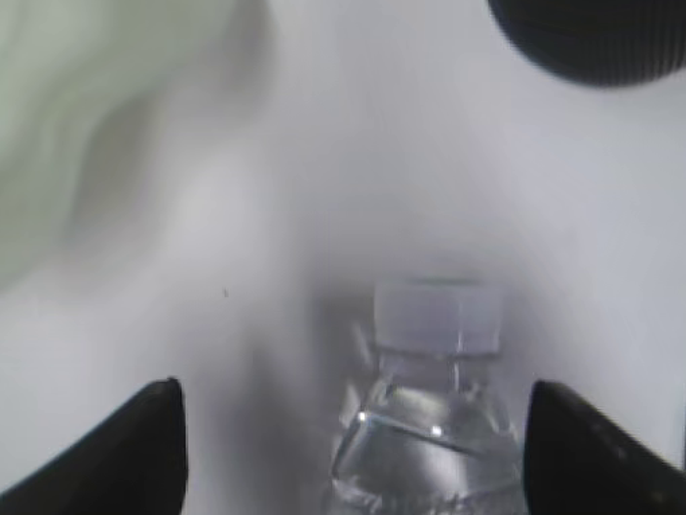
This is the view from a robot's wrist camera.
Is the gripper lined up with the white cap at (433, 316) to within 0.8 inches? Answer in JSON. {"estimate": false}
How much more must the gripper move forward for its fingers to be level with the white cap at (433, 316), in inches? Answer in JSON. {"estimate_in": 3.3}
